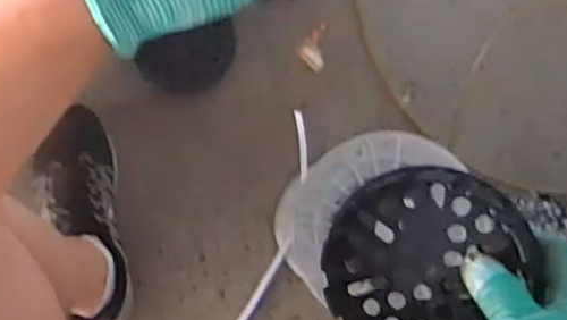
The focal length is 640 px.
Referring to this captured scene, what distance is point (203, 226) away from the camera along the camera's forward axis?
831 millimetres

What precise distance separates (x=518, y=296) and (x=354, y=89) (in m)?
0.505

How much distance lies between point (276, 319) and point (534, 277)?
1.575ft

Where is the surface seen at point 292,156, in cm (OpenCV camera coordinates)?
(0.7, -0.5, 85.2)

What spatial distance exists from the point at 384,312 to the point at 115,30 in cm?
30.2

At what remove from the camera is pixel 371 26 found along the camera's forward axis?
0.975 m

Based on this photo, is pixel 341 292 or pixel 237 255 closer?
pixel 341 292

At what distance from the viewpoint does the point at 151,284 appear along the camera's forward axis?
0.816 m

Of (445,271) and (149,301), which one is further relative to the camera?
(149,301)

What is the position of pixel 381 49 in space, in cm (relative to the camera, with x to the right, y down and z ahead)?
(13.8, -16.2, 96.4)

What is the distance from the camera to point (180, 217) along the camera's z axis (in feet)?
2.716

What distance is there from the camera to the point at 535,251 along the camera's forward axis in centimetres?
41.8

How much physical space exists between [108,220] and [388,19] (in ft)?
1.671

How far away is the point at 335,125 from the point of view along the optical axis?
2.798 feet

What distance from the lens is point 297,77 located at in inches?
34.03

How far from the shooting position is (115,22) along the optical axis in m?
0.236

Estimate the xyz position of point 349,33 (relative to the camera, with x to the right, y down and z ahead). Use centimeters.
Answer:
(8.3, -16.8, 86.7)

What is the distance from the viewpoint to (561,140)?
35.00 inches

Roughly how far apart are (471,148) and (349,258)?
1.616 ft

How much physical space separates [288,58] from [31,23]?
654 millimetres

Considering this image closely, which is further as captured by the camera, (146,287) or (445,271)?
(146,287)
